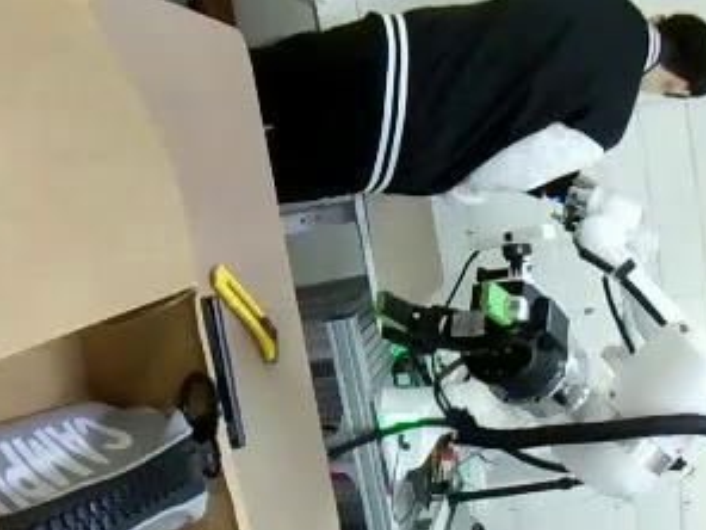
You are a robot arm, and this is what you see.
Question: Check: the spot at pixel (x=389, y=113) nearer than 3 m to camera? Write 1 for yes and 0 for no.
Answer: 1

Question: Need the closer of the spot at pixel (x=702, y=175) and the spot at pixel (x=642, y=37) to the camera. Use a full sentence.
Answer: From the camera's viewpoint, the closer of the spot at pixel (x=702, y=175) and the spot at pixel (x=642, y=37) is the spot at pixel (x=642, y=37).

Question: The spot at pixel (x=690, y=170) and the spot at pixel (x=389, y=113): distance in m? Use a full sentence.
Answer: The direct distance between the spot at pixel (x=690, y=170) and the spot at pixel (x=389, y=113) works out to 1.90 m.

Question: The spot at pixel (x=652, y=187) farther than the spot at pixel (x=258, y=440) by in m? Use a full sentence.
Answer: The depth gap between the spot at pixel (x=258, y=440) and the farther spot at pixel (x=652, y=187) is 2.35 m.

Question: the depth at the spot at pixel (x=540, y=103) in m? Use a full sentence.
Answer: The spot at pixel (x=540, y=103) has a depth from the camera of 1.58 m.

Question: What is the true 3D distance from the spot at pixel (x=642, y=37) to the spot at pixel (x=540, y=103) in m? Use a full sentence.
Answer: Going straight from the spot at pixel (x=642, y=37) to the spot at pixel (x=540, y=103) covers 0.26 m.

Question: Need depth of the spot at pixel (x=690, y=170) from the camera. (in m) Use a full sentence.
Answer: Seen from the camera, the spot at pixel (x=690, y=170) lies at a depth of 3.06 m.

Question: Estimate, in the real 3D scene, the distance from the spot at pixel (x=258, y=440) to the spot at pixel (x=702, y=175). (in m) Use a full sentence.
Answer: From the spot at pixel (x=258, y=440) to the spot at pixel (x=702, y=175) it is 2.74 m.

